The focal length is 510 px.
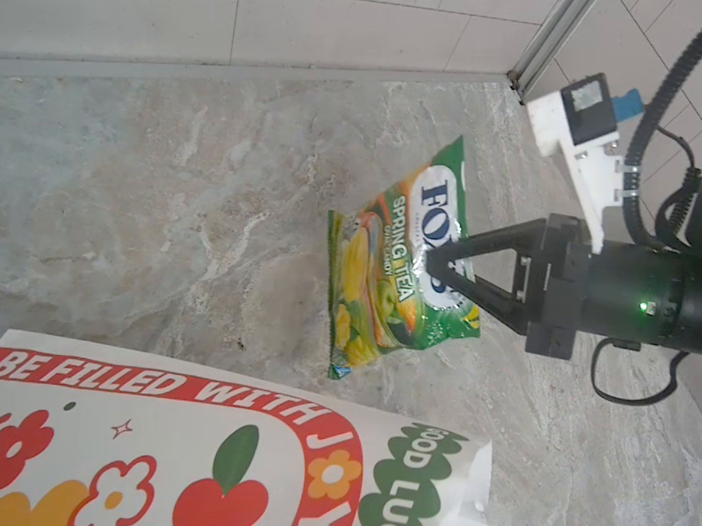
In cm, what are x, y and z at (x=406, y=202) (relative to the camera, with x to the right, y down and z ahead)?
(4.2, -3.9, 37.2)

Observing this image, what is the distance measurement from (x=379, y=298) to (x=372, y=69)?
1.374 ft

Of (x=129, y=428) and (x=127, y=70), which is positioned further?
(x=127, y=70)

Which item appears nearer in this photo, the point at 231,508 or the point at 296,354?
the point at 231,508

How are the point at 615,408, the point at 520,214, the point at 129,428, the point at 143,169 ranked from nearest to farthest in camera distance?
the point at 129,428
the point at 143,169
the point at 615,408
the point at 520,214

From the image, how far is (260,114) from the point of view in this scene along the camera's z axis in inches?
22.82

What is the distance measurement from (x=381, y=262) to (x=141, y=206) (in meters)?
0.222

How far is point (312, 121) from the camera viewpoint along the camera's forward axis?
1.972 feet

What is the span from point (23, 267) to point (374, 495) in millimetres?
346

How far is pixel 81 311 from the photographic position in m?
0.424

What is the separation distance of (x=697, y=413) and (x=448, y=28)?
0.586 m

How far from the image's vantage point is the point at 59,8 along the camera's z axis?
52.1cm

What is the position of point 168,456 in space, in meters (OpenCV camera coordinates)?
(-0.071, 0.074, 0.218)

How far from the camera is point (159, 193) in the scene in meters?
0.495

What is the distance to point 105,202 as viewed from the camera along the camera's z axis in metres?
0.475

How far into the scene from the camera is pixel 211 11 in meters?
0.574

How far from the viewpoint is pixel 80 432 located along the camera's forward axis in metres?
0.237

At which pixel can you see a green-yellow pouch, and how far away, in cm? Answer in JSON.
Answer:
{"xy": [376, 309], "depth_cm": 39.4}
